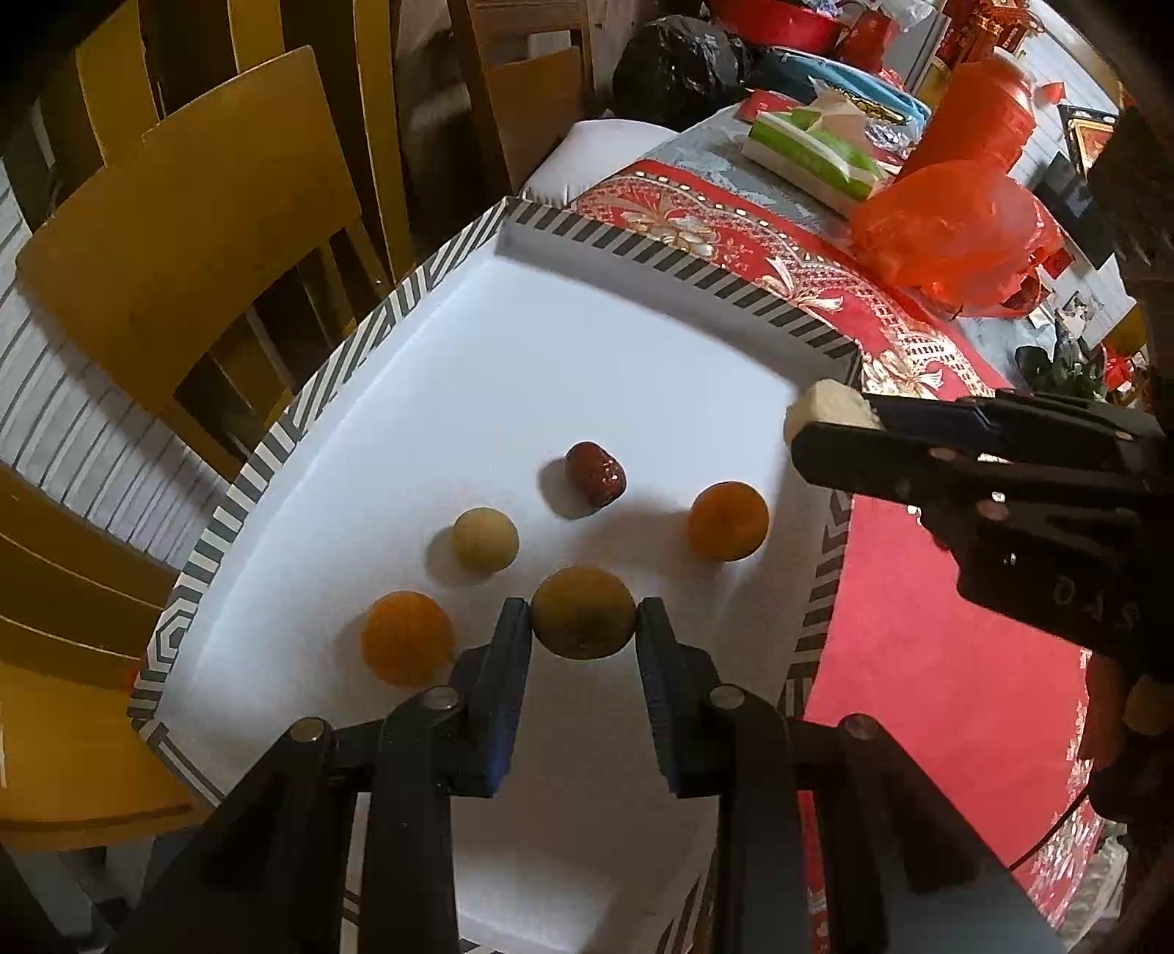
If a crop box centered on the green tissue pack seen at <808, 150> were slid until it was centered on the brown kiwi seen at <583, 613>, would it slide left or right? left
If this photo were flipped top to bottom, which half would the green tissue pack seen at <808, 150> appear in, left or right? right
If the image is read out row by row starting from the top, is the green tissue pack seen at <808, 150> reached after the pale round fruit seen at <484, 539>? no
